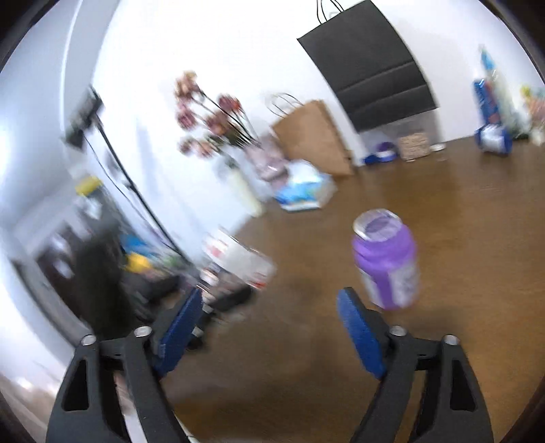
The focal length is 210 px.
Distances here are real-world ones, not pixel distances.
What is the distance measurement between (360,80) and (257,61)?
0.401 metres

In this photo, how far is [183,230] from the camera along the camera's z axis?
5.335 ft

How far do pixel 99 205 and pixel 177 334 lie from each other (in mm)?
2966

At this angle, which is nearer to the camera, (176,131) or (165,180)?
(176,131)

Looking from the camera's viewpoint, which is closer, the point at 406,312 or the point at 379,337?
the point at 379,337

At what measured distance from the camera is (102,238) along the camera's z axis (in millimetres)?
122

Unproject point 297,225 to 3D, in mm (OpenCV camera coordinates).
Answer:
(73, -14, 526)

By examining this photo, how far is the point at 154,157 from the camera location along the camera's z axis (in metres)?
1.240

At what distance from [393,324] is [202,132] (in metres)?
1.044

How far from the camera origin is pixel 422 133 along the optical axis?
1.334 feet

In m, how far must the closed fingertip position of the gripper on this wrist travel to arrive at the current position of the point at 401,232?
0.131

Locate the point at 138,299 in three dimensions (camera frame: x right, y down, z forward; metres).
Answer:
(-0.135, 0.071, 0.176)

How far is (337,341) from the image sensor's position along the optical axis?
207 millimetres

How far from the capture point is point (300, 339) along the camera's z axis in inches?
9.36

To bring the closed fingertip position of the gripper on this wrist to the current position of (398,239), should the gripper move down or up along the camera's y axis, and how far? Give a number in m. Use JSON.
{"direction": "up", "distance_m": 0.029}

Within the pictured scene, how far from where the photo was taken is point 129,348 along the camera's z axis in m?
0.057

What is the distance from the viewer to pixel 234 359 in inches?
10.23

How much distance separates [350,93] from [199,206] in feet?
3.680

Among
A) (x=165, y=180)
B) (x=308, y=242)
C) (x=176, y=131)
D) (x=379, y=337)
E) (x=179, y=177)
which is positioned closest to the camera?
(x=379, y=337)

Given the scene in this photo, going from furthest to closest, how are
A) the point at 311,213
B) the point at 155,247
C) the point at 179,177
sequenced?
1. the point at 155,247
2. the point at 179,177
3. the point at 311,213

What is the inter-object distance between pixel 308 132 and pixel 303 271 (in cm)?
48.1

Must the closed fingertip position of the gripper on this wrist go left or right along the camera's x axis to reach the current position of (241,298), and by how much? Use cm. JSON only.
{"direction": "left", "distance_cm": 2.7}

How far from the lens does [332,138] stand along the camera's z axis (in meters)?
0.589

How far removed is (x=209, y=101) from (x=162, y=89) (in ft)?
1.281

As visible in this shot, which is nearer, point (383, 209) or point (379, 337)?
point (379, 337)

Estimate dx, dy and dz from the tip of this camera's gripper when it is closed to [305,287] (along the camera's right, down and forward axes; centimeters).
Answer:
(5.6, 5.3, 19.1)

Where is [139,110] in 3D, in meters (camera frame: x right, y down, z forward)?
(-0.856, -0.792, 1.014)
